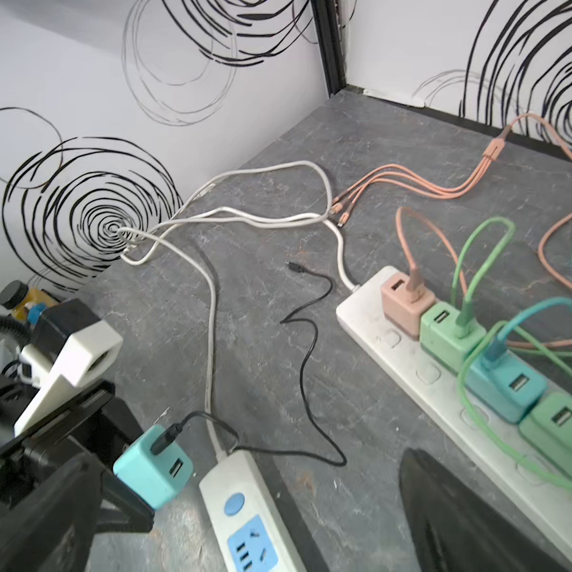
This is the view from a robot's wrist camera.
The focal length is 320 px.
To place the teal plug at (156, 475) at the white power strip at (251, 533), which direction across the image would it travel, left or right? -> right
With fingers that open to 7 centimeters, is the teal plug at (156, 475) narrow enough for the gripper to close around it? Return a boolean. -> true
